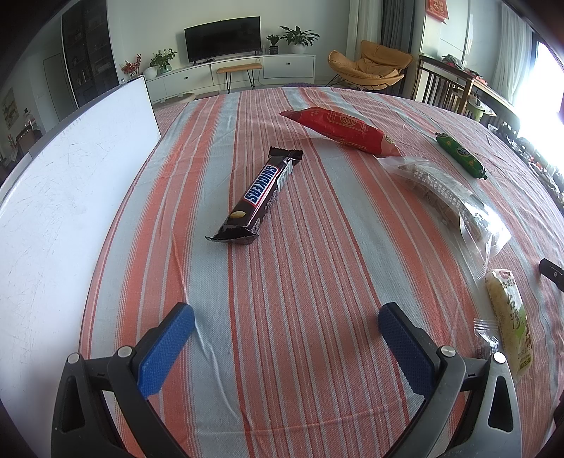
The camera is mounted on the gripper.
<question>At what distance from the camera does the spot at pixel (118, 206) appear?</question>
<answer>0.152 m</answer>
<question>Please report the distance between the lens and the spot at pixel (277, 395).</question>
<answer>0.080 m</answer>
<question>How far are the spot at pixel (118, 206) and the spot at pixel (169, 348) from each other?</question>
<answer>0.148 m</answer>
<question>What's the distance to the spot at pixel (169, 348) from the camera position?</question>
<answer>0.075 m</answer>
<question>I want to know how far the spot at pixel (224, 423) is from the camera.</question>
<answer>0.071 m</answer>
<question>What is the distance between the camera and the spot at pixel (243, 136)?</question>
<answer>0.211 m</answer>
